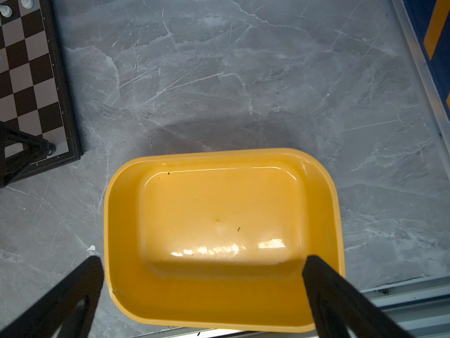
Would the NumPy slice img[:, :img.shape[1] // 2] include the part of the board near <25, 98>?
Yes
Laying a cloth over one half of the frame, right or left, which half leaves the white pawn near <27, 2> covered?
Left
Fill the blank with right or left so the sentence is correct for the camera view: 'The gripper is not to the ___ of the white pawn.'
Left
